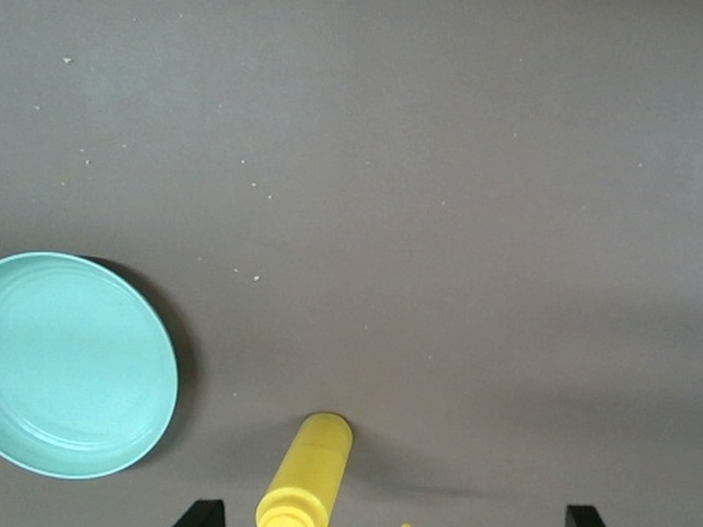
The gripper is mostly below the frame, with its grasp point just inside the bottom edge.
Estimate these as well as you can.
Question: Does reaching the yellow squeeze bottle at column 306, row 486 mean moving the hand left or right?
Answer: Left

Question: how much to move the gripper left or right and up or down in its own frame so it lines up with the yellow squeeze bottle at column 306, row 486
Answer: Left by 0.078 m and down by 0.092 m

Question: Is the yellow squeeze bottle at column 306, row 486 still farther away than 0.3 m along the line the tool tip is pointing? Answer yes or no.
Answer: No

